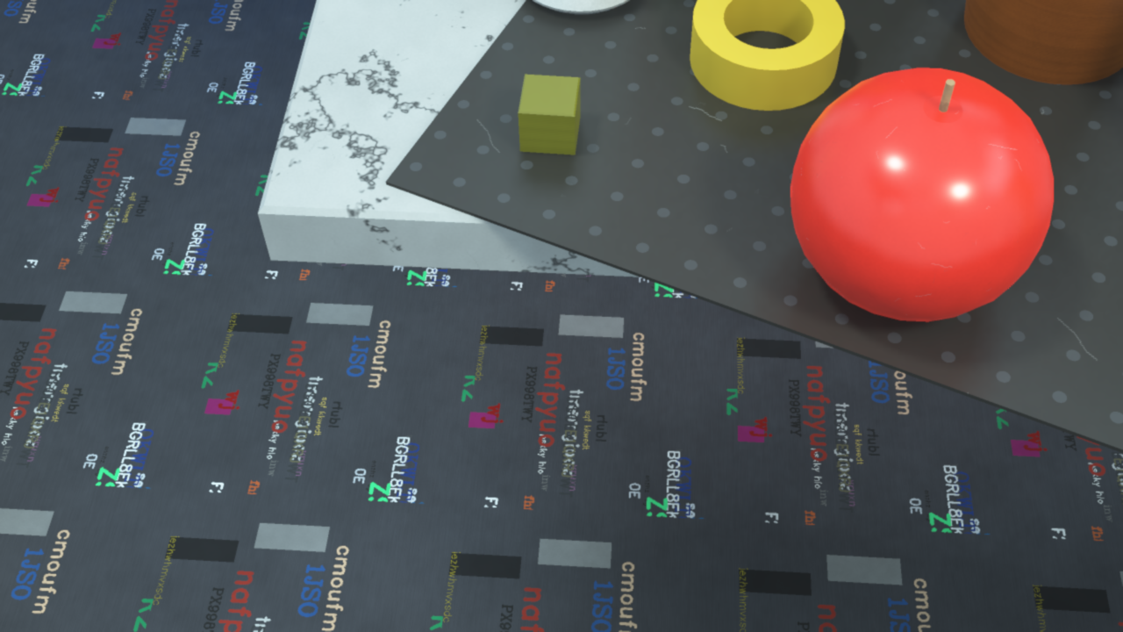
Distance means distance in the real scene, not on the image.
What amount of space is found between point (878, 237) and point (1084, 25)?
14.4cm

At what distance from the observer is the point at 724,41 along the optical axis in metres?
0.486

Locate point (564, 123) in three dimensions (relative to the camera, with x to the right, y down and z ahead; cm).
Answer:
(0.1, -6.5, 46.7)

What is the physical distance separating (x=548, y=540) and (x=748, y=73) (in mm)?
721

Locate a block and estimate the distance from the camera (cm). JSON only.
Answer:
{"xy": [549, 114], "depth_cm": 46.5}

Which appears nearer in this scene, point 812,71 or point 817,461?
point 812,71

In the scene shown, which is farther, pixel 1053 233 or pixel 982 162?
pixel 1053 233

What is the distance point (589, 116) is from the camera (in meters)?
0.491

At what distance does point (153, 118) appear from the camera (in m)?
1.458

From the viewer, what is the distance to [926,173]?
38.2 cm

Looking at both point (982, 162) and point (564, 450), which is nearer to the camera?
point (982, 162)

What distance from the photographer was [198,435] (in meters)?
1.212

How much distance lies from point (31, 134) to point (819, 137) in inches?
48.15

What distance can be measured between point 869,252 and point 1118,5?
14.9 centimetres

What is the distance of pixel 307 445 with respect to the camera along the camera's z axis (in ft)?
3.953

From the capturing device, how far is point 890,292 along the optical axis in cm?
39.8

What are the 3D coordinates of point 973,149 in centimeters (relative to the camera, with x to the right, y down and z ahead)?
(11.4, -4.6, 38.3)

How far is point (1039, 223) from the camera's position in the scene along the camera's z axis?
39.4 cm
